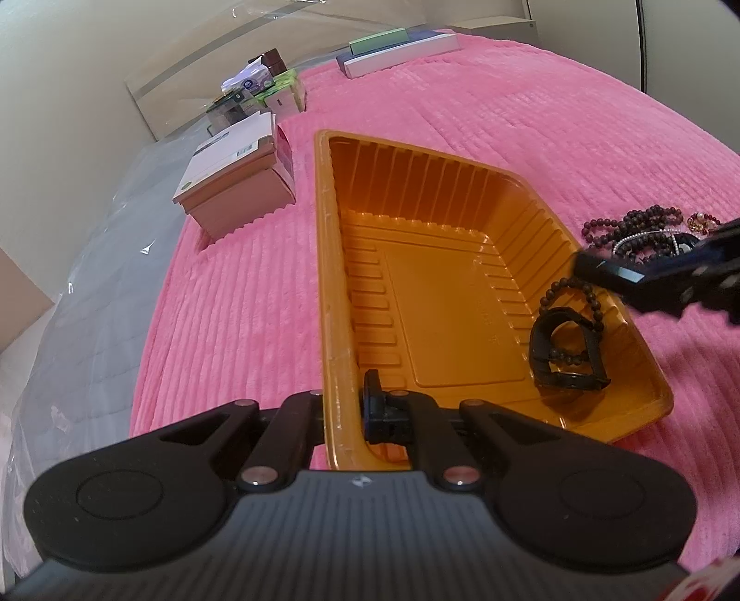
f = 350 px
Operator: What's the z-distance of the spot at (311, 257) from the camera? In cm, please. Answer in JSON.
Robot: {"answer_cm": 38.6}
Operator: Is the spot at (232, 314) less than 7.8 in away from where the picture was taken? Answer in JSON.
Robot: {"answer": false}
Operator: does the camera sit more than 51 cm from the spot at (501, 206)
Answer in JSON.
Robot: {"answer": false}
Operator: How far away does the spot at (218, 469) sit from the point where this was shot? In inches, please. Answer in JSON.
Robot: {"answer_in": 2.5}
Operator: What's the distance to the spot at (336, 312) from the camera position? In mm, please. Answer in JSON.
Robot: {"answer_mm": 130}
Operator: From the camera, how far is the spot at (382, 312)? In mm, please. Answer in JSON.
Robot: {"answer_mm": 220}
